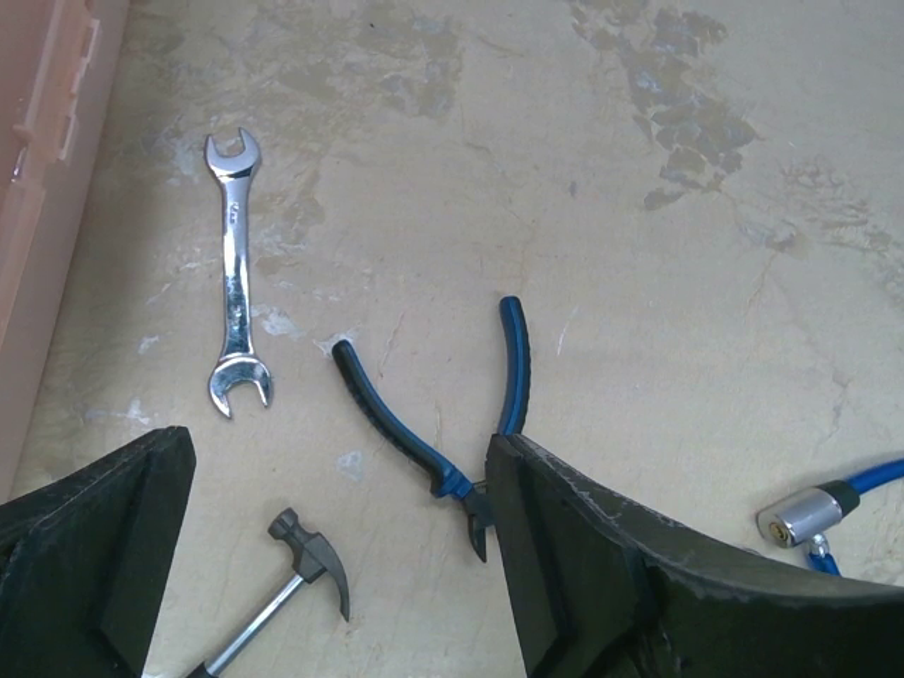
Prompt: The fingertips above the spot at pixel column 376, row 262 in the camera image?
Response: No.

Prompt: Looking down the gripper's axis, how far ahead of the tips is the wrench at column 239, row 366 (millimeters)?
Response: 139 millimeters.

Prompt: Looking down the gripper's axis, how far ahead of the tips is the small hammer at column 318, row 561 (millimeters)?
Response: 47 millimeters.

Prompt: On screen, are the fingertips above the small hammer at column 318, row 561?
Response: Yes.

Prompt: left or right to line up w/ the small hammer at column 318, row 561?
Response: Left.

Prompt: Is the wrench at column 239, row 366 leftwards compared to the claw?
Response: Yes.

